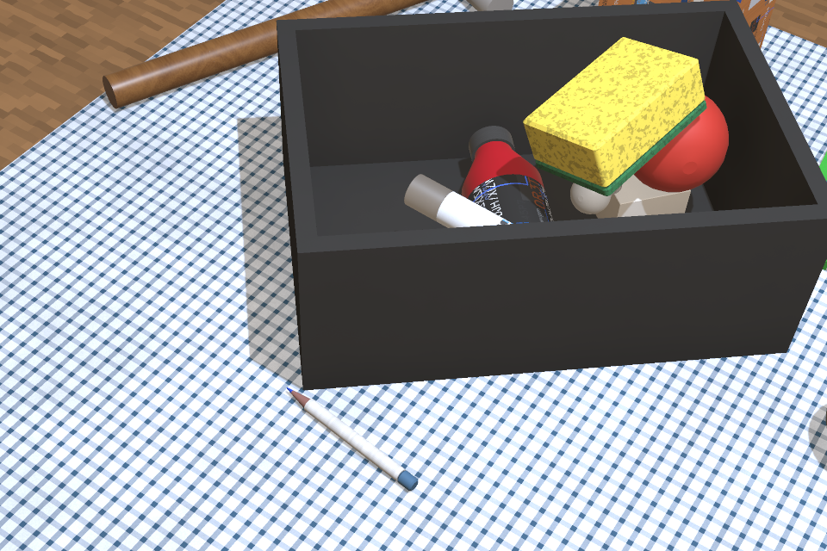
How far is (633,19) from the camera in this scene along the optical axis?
0.805 m

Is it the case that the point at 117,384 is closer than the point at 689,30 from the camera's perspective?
Yes

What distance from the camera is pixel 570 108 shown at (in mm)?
731

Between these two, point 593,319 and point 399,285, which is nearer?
point 399,285

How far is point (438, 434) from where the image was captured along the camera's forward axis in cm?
72.5

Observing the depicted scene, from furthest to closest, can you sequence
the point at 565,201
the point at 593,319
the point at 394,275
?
the point at 565,201, the point at 593,319, the point at 394,275

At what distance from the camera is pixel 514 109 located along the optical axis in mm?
850

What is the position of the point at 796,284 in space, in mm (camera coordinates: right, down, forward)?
(222, 5, 726)

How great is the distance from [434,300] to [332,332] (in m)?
0.061

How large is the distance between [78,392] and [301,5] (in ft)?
1.308

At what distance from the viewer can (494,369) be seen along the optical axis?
750 mm

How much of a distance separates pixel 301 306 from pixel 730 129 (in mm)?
318

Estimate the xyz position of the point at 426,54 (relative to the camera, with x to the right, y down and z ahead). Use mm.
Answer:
(9, -142, 805)

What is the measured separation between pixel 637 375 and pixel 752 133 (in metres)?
0.169

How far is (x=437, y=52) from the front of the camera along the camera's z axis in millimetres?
804

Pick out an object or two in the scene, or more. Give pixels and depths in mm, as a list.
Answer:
- pen [357,441]: 710 mm

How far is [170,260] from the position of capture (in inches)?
31.73

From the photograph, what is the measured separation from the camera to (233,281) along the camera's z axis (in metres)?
0.796
